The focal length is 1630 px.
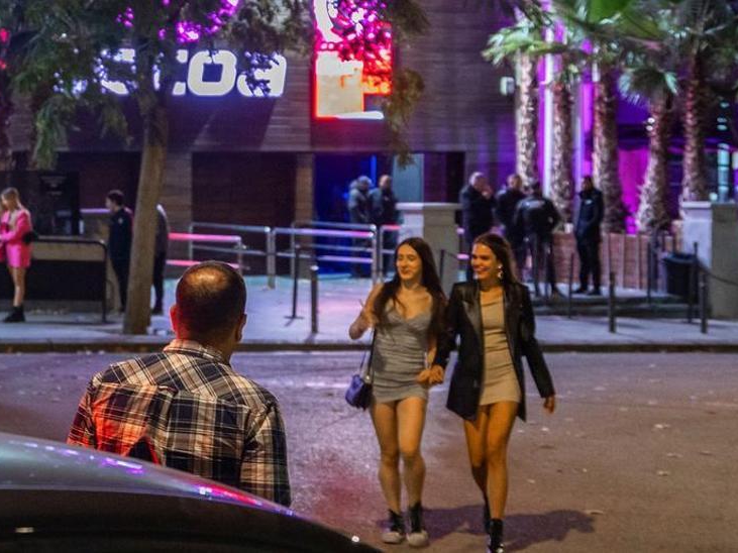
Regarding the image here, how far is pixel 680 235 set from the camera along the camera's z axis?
25.9 meters

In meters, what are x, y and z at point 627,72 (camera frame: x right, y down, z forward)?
(4.31, -3.42, 27.48)

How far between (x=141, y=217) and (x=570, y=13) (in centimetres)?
863

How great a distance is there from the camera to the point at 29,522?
201 cm

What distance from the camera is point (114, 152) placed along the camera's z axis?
1240 inches

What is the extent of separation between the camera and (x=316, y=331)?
20.0 m

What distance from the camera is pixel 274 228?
94.5 feet

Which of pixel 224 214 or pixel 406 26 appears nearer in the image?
pixel 406 26

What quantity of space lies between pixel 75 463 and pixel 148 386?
181 cm

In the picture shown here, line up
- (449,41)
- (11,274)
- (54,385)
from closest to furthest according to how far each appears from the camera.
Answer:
(54,385)
(11,274)
(449,41)

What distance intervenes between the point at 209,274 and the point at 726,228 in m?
20.6

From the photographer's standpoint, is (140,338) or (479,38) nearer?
(140,338)

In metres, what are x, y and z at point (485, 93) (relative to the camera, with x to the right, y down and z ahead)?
(2.30, -3.63, 32.42)

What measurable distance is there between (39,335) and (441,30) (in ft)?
50.5

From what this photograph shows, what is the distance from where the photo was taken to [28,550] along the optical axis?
1.97 metres

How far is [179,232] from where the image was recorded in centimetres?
3097

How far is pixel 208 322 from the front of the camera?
4.37m

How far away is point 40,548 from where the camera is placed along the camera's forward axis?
6.51ft

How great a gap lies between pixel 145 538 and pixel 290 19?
56.3 feet

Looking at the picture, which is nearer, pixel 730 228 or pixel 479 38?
pixel 730 228

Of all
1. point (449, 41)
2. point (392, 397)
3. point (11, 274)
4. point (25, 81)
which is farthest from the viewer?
point (449, 41)

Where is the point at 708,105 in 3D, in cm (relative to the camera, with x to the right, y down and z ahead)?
(557, -282, 2711)

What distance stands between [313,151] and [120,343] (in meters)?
13.8
